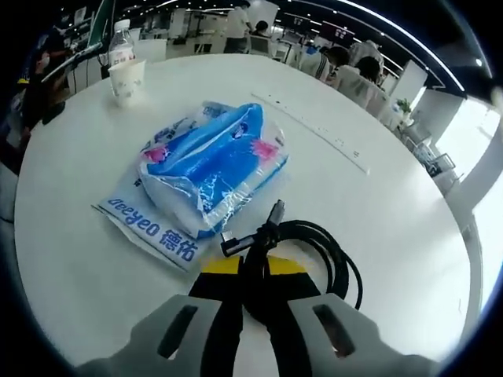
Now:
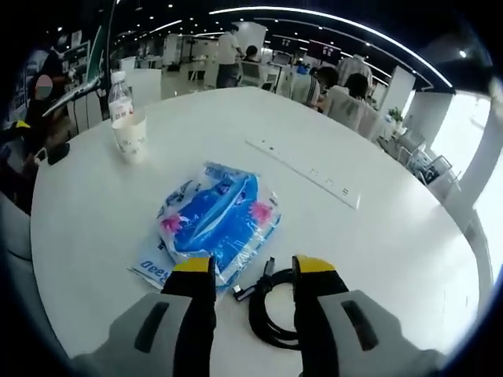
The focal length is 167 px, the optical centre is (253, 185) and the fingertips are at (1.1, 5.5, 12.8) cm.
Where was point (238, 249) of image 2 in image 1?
[233, 187]
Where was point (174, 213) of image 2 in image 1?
[159, 145]
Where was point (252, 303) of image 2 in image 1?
[247, 260]
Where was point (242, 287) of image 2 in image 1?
[235, 235]
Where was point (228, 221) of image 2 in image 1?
[223, 154]
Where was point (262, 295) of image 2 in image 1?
[262, 251]
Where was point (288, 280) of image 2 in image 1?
[295, 234]
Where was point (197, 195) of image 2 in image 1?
[190, 131]
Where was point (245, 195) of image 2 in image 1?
[247, 129]
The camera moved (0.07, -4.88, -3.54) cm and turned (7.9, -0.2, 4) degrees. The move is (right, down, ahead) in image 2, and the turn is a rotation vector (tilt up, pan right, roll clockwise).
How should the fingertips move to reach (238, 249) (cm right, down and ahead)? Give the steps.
In image 1: (233, 187)
Lens distortion: too large to triangulate
Depth by eye ≈ 17.0 cm
Right of the camera ≈ -1.7 cm
Down from the camera ≈ 6.9 cm
From the fingertips = (right, down, depth) - fingertips = (-1.7, 6.9, 17.0) - (1.1, 5.5, 12.8) = (-2.8, 1.4, 4.2) cm
Would closing now pinch that exact spot? no
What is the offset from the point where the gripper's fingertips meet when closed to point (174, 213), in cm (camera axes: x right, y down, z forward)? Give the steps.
In image 1: (159, 145)
Lens distortion: too large to triangulate
Depth by eye ≈ 19.7 cm
Right of the camera ≈ -10.4 cm
Down from the camera ≈ 3.6 cm
From the fingertips = (right, down, depth) - fingertips = (-10.4, 3.6, 19.7) - (1.1, 5.5, 12.8) = (-11.5, -1.9, 6.9) cm
Would closing now pinch that exact spot? no
